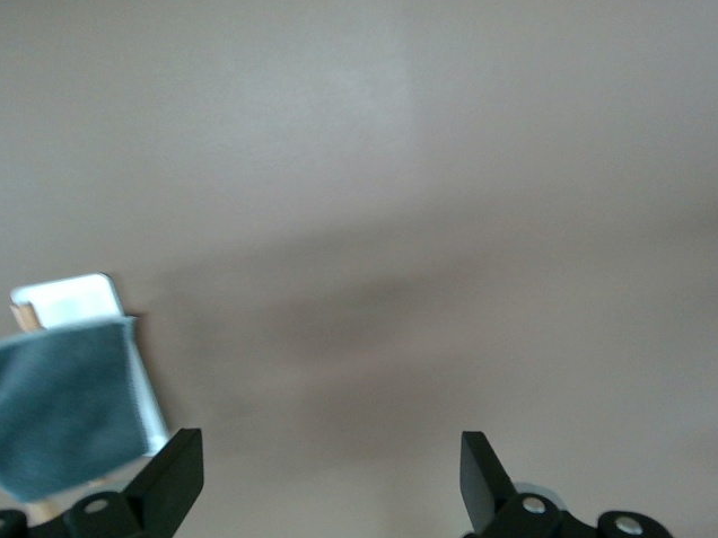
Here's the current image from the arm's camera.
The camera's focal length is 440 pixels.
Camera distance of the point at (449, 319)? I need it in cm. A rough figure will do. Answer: About 53 centimeters from the camera.
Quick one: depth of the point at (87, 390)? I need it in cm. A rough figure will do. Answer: Maybe 45 centimeters.
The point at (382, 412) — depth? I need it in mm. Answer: Maybe 557 millimeters.
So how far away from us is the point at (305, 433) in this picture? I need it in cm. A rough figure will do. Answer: 56 centimeters or so.
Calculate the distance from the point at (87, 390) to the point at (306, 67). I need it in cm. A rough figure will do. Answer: Somewhere around 40 centimeters.
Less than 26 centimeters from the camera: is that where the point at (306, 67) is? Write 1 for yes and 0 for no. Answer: 0
